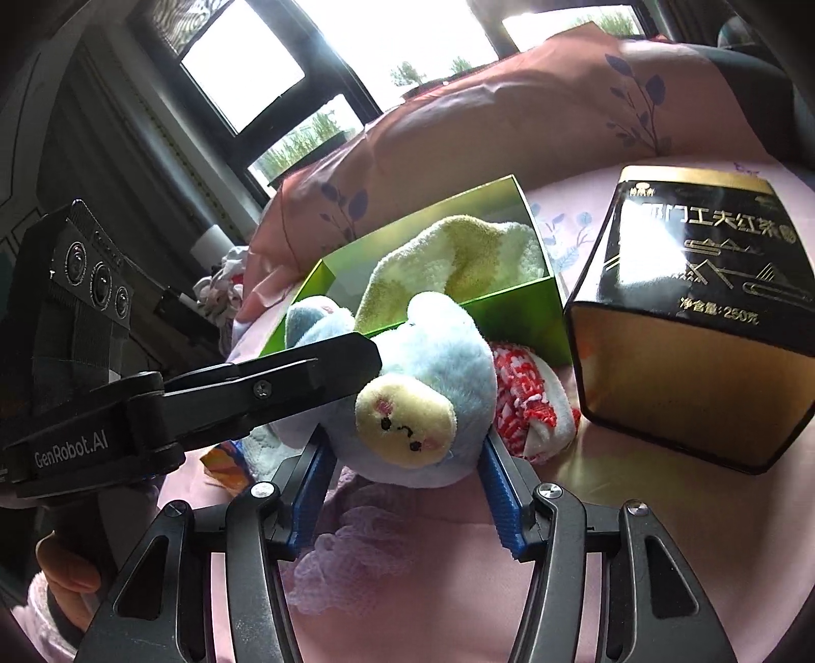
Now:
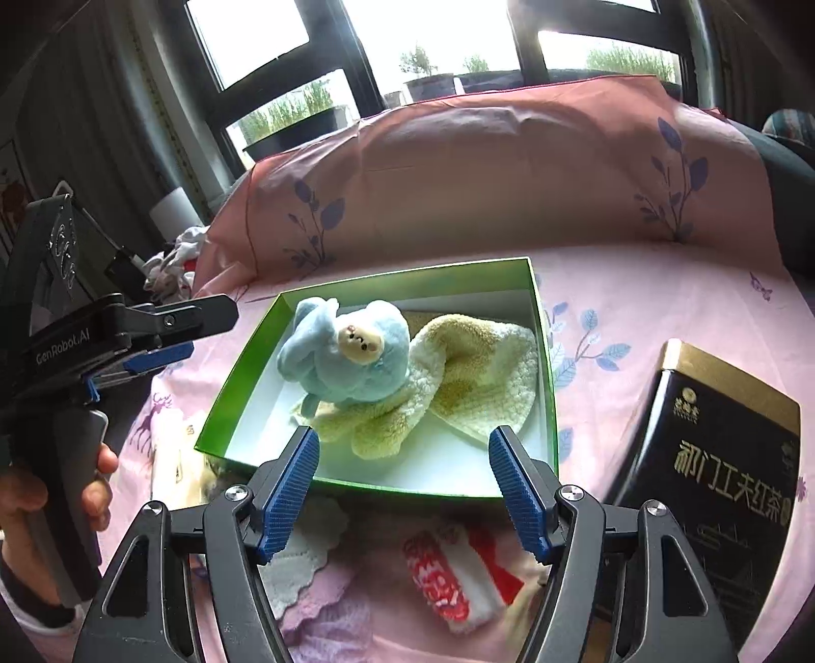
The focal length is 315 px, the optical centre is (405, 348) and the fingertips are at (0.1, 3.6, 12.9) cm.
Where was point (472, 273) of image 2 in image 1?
[471, 199]
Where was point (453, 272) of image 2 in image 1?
[455, 202]
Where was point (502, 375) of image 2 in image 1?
[513, 265]
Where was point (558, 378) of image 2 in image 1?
[564, 261]
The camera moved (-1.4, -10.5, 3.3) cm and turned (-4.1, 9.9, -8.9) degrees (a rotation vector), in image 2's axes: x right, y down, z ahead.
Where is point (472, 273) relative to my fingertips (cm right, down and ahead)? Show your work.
In image 1: (471, 199)
Lens distortion: too large to triangulate
Depth ≈ 27.0 cm
Right of the camera ≈ 6.0 cm
Down from the camera ≈ -6.7 cm
From the fingertips = (right, down, depth) - fingertips = (6.0, -6.7, 27.0) - (0.1, 3.6, 12.9) = (5.9, -10.3, 14.1) cm
Would the fingertips close on that exact spot? no
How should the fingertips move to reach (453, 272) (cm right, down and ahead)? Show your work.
In image 1: (455, 202)
Lens distortion: too large to triangulate
Depth ≈ 27.3 cm
Right of the camera ≈ 4.3 cm
Down from the camera ≈ -6.9 cm
From the fingertips = (right, down, depth) - fingertips = (4.3, -6.9, 27.3) - (0.1, 3.6, 12.9) = (4.2, -10.5, 14.4) cm
Would the fingertips close on that exact spot? no
